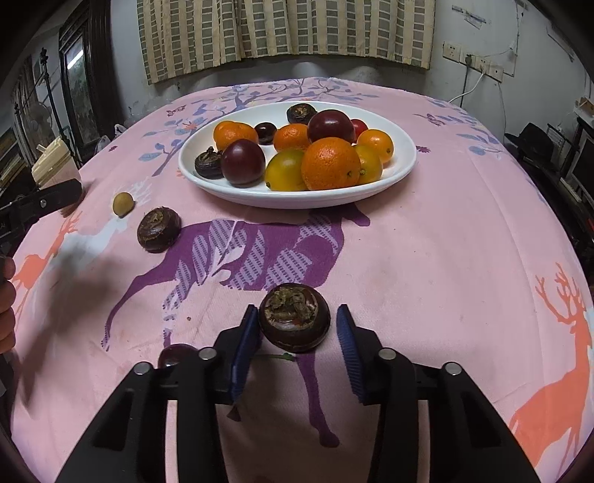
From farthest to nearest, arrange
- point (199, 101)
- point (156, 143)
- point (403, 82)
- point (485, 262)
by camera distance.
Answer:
1. point (403, 82)
2. point (199, 101)
3. point (156, 143)
4. point (485, 262)

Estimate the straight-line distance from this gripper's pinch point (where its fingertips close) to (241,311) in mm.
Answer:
36

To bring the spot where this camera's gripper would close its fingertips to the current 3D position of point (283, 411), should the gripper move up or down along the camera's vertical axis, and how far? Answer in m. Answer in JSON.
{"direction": "down", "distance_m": 0.042}

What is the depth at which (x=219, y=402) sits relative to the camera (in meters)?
0.064

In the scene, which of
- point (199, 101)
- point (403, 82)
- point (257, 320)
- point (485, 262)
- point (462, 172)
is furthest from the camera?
point (403, 82)

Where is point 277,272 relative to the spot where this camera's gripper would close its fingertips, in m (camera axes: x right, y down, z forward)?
(-0.015, -0.024, 0.018)

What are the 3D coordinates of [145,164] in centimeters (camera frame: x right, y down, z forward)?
(-23.4, -13.5, 27.4)

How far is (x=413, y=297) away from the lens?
127mm

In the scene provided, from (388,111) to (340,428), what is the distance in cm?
47.5

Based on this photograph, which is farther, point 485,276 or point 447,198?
point 447,198

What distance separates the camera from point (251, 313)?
0.111m

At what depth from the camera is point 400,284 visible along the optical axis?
0.439 ft

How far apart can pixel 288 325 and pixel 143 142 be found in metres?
0.455

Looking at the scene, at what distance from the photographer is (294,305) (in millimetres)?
110

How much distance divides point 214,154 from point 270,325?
0.173 metres

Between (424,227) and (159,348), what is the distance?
8.25 inches

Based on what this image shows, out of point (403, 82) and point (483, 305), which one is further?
point (403, 82)

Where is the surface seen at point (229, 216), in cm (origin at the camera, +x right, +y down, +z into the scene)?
(-5.6, -3.0, 17.9)

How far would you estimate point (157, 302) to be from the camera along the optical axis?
137 millimetres

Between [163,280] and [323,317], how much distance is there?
11.9 centimetres

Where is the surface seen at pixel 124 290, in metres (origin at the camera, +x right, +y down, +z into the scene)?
(-0.139, 0.030, 0.143)

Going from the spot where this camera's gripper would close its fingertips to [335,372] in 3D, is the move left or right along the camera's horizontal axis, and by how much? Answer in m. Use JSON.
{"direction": "right", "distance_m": 0.018}

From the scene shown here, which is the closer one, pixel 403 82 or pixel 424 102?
pixel 424 102

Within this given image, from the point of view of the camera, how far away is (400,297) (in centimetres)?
12.8

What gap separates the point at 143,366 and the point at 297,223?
0.452 ft

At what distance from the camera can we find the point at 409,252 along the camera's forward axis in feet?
0.485

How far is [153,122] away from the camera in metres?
0.415
